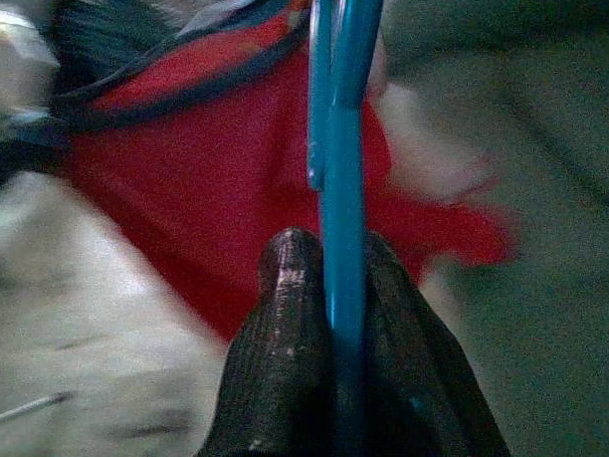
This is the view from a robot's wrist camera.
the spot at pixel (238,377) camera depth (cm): 6
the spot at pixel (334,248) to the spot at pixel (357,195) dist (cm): 1
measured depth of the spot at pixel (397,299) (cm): 7
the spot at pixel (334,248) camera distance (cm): 7
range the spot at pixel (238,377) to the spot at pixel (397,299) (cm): 3
